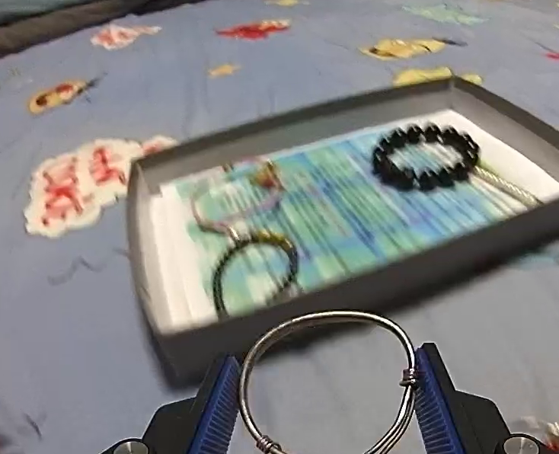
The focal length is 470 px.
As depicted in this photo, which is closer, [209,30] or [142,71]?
[142,71]

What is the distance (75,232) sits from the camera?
32.9 cm

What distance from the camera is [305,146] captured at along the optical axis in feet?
1.266

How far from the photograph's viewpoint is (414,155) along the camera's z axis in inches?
14.08

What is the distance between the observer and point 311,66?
56.4cm

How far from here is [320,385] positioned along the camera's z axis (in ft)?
0.675

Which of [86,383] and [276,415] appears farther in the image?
[86,383]

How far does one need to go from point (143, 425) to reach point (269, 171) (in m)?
0.219

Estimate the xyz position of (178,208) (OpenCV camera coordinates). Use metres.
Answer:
(-0.075, -0.014, 0.341)

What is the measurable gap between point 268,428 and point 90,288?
0.503 ft

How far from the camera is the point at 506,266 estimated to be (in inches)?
9.67

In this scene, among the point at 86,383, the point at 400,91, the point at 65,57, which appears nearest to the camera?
the point at 86,383

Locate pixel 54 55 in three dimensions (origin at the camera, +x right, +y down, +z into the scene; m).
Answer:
(-0.449, -0.336, 0.806)

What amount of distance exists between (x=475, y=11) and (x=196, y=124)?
628 mm

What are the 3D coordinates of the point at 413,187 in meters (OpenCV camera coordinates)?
(0.095, -0.028, 0.324)

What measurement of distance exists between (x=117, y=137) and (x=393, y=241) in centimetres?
31.2

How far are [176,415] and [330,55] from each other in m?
0.580

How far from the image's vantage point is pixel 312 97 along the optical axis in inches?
18.77

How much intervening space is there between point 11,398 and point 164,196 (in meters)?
0.191

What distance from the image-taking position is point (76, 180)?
15.36 inches

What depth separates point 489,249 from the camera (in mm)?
241

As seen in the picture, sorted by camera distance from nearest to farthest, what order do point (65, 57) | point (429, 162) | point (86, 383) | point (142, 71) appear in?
point (86, 383), point (429, 162), point (142, 71), point (65, 57)

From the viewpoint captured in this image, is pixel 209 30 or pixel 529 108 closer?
pixel 529 108
